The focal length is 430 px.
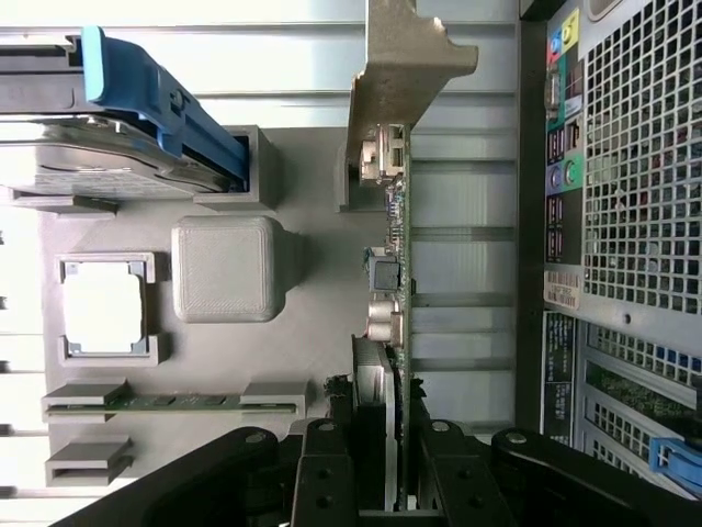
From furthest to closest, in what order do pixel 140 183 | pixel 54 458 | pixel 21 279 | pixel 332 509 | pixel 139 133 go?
pixel 21 279, pixel 54 458, pixel 140 183, pixel 139 133, pixel 332 509

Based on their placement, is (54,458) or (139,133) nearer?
(139,133)

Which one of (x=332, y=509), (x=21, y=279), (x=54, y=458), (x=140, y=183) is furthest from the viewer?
(x=21, y=279)

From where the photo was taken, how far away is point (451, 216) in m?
0.258

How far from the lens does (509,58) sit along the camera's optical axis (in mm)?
250

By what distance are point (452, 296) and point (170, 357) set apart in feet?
0.568

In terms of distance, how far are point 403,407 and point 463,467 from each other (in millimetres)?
33

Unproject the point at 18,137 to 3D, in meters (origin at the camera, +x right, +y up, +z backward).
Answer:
(-0.085, 0.034, -0.110)

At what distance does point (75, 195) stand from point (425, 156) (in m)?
0.189

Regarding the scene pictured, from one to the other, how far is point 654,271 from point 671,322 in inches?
0.77

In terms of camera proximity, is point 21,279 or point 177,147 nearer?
point 177,147

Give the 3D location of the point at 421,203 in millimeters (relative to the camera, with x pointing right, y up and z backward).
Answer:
(43, 39, -258)

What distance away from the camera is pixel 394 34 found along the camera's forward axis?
3.52 inches

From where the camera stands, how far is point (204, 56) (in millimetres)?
255

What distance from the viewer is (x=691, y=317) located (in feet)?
0.455

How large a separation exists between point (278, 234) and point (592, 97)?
0.545 feet

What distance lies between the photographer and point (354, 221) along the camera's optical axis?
0.254m

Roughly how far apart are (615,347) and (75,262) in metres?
0.291

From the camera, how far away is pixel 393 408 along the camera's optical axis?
12.0 cm

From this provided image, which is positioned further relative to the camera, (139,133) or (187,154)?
(187,154)

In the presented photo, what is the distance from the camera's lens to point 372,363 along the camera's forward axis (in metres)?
0.134

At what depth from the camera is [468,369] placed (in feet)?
0.864

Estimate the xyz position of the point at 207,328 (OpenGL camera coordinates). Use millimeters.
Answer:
(-84, -36, -256)
